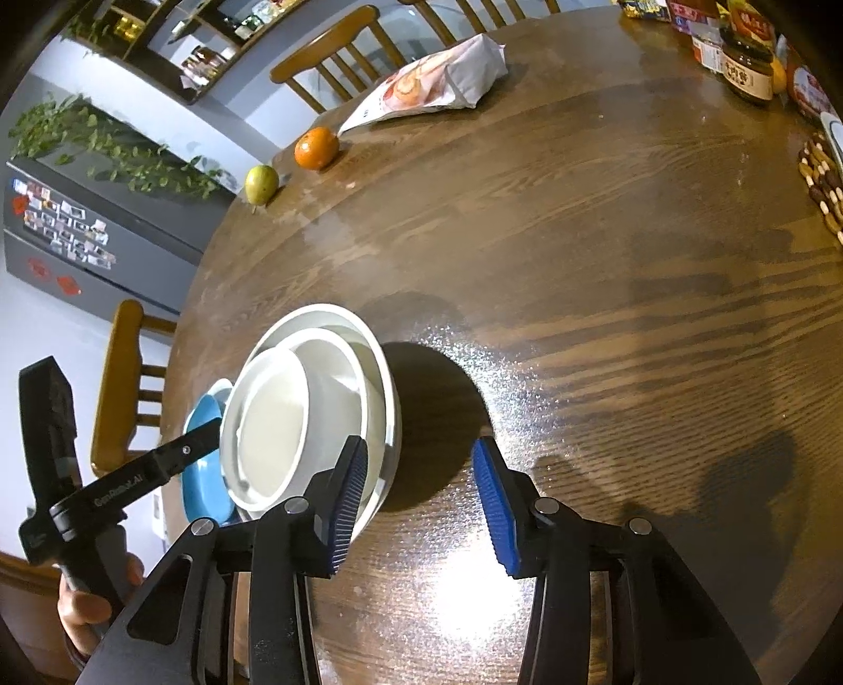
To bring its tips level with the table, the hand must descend 4.2 centimetres.
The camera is 15.8 centimetres above the table.
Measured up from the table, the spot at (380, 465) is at 5.2 centimetres.
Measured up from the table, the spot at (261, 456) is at 6.2 centimetres.
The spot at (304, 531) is 10.5 centimetres above the table.
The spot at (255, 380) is 6.8 centimetres above the table.
